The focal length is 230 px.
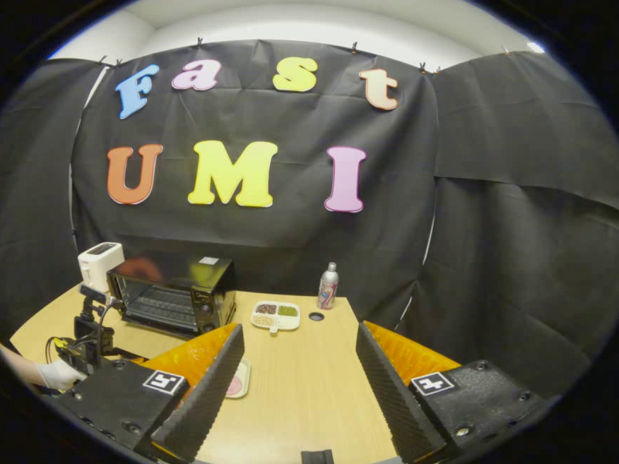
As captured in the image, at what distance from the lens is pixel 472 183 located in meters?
0.660

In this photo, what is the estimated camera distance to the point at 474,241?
0.647 metres

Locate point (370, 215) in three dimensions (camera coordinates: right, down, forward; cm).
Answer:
(24.6, -7.5, 88.2)

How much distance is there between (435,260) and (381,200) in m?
0.370

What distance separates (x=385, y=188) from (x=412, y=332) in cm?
75.7

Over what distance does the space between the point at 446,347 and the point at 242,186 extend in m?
1.081

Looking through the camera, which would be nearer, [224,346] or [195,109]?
[224,346]

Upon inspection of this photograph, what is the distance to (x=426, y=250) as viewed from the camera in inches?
36.36

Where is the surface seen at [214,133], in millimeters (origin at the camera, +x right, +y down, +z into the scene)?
(-371, -451, 757)

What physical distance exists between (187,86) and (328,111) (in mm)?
648

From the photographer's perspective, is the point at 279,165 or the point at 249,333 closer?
the point at 249,333

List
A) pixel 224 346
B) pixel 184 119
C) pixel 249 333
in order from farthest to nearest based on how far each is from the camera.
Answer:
pixel 184 119, pixel 249 333, pixel 224 346

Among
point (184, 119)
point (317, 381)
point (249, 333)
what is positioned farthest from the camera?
point (184, 119)

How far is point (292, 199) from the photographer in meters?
0.839

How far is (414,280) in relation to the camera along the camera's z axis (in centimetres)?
95.1

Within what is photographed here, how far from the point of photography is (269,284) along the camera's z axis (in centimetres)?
88.9

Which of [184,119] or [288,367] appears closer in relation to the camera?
[288,367]

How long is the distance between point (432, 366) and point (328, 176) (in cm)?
81.9

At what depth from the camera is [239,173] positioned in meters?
0.801

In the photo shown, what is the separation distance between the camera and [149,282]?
0.448m

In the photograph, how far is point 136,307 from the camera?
50.9cm

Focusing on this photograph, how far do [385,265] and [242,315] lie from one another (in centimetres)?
62.1

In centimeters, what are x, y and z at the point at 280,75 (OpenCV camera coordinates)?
(-11.2, -77.1, 74.3)
